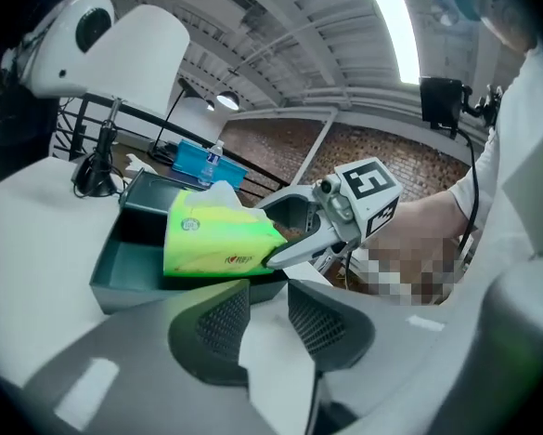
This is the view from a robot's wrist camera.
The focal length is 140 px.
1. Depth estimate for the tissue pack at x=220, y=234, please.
4.7 in
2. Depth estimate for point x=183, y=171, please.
24.7 in
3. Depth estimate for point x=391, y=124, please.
57.5 in
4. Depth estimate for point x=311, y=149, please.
89.7 in
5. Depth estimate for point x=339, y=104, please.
77.6 in
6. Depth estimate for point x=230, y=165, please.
29.1 in
